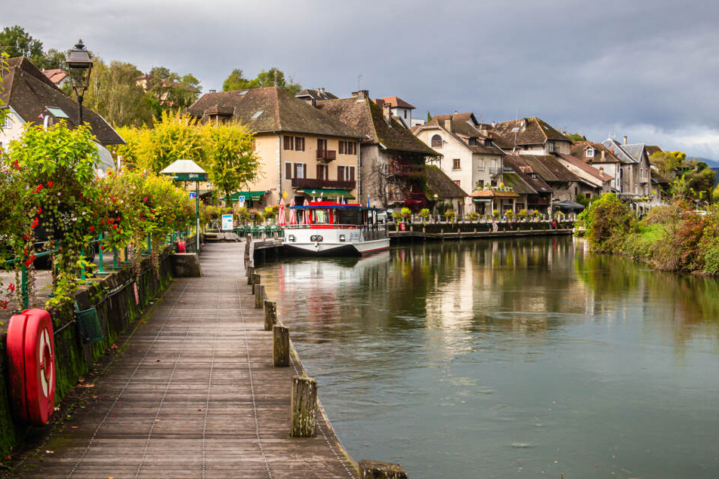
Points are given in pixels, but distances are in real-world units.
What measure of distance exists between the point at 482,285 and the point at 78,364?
25.5 m

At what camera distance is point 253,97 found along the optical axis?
73040 mm

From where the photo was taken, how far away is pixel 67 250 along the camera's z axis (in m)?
10.6

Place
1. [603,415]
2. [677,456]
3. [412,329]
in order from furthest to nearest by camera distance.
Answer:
1. [412,329]
2. [603,415]
3. [677,456]

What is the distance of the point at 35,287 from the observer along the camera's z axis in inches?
461

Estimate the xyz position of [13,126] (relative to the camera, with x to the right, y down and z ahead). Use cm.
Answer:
(-2024, -662, 4509)

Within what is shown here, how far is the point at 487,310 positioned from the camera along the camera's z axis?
2606cm

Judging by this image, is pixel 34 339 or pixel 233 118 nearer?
pixel 34 339

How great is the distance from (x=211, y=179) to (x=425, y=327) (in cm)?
3666

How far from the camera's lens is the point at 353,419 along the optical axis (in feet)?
41.4

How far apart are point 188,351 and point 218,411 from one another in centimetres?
371

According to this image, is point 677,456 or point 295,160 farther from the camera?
point 295,160

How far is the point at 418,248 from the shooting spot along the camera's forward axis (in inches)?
2497

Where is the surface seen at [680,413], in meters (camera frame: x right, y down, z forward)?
(5.55, 3.02, 13.14)

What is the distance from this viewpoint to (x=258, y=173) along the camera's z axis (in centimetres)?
6643

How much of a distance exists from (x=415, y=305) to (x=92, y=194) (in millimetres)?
17510

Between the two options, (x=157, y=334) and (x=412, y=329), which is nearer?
(x=157, y=334)

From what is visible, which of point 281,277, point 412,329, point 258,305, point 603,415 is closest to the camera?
point 603,415

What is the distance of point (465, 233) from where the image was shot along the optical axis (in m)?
76.2

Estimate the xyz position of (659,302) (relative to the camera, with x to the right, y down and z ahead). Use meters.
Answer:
(11.01, 2.30, 27.87)

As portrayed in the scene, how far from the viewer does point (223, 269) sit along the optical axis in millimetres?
27238

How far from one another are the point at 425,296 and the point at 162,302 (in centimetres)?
1383

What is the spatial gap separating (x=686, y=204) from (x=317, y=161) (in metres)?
37.2
